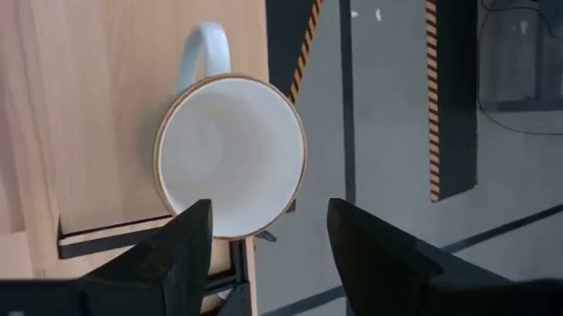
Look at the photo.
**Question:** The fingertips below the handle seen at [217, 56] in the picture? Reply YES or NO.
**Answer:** YES.

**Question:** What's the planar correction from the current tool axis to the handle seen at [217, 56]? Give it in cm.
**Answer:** It's 2.4 centimetres to the left and 4.3 centimetres up.

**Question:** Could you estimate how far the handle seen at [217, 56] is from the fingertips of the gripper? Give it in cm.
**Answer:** The handle seen at [217, 56] is 10.4 centimetres away.

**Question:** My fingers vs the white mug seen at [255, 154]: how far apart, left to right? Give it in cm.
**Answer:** Best guess: 0.2 centimetres to the left.

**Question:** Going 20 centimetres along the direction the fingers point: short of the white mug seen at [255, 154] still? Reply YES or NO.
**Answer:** NO

